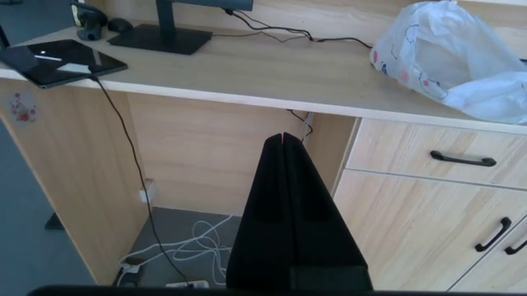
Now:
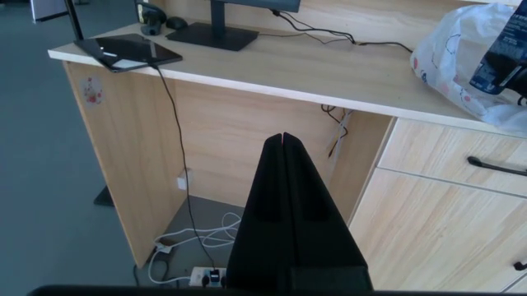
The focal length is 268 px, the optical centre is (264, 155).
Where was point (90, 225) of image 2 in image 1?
[43, 254]
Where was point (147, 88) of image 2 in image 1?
[94, 98]
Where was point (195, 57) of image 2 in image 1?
[142, 64]
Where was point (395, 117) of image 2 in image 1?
[360, 118]
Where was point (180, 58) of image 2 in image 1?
[125, 67]
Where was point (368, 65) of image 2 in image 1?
[328, 63]
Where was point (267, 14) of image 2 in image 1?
[219, 13]
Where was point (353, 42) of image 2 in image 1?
[311, 39]
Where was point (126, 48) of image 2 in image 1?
[59, 57]
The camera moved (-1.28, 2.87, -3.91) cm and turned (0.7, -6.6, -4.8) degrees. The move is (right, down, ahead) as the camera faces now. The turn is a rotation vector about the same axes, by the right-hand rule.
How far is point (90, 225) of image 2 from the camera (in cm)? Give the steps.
Same point in image 1: (43, 254)
Lens distortion: small
Corrected for the turn = (43, 254) rotated by (-0.7, 6.6, 4.8) degrees = (83, 233)
Parallax in y = 233 - 225 = 8 px, too small to triangulate
Estimated depth ~ 142.8 cm
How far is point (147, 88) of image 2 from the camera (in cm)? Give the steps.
Same point in image 1: (94, 98)
Lens distortion: small
Corrected for the turn = (94, 98) rotated by (-0.7, 6.6, 4.8) degrees = (140, 93)
Parallax in x = 140 - 147 = -7 px, too small to triangulate
Estimated depth ~ 97.4 cm
